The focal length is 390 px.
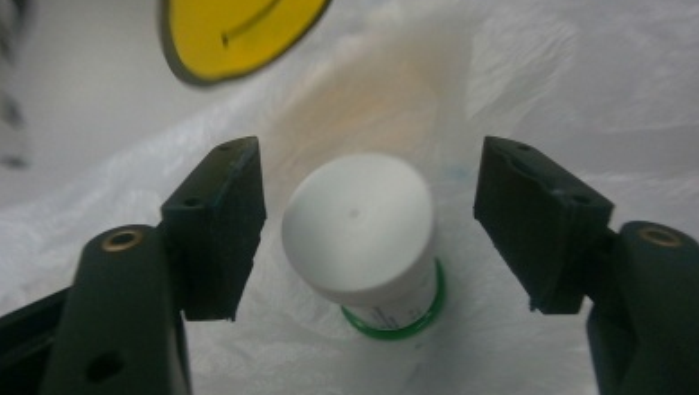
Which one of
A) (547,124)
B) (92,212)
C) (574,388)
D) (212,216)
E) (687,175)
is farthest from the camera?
(92,212)

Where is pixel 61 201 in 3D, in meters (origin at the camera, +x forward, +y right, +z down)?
(0.209, -0.155, 0.002)

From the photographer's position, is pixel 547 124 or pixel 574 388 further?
pixel 547 124

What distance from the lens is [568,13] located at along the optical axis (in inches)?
7.41

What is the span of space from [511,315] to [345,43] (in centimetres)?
16.4

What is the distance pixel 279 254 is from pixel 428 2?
0.164 m

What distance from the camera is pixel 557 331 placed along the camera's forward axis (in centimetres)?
12.0

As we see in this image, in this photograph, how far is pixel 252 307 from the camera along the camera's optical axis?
0.491 feet

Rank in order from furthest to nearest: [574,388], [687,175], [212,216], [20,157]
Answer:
[20,157]
[687,175]
[574,388]
[212,216]

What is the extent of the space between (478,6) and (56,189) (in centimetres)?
25.3

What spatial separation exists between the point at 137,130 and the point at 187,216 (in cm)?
17.6

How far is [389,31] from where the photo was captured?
0.703ft

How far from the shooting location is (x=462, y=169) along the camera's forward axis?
15.8 centimetres

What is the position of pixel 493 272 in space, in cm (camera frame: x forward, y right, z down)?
(13.4, 4.9, 2.6)

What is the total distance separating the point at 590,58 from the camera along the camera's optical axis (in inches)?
6.73

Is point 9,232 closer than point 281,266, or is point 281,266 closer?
point 281,266

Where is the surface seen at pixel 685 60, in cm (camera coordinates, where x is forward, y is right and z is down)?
(15.9, 13.9, -5.7)

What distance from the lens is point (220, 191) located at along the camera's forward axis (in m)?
0.084

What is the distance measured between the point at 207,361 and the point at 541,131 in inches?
6.19

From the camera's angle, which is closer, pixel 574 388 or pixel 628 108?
pixel 574 388

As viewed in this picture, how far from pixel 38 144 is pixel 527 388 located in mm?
292

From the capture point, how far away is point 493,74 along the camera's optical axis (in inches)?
7.09

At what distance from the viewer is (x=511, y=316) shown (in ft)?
0.411
